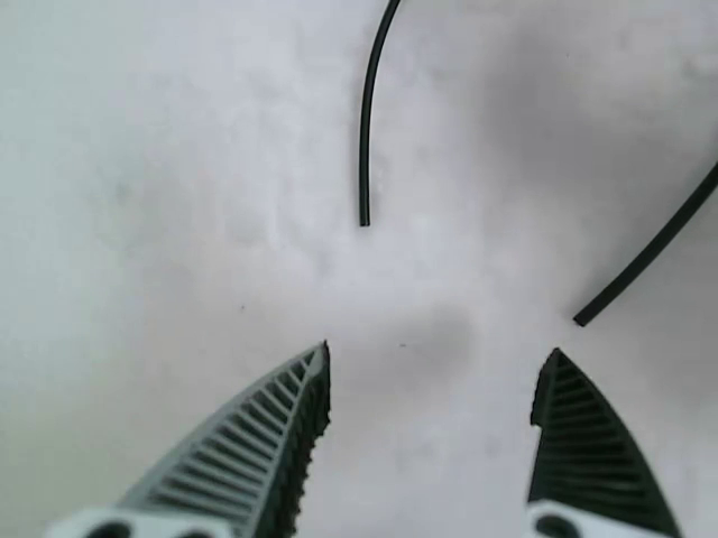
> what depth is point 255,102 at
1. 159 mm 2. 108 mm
1
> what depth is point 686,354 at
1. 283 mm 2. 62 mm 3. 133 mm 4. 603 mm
3
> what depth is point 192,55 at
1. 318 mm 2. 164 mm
2
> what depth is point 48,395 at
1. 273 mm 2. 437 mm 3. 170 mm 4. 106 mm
3
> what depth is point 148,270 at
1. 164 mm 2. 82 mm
1
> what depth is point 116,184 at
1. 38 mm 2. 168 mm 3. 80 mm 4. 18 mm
2
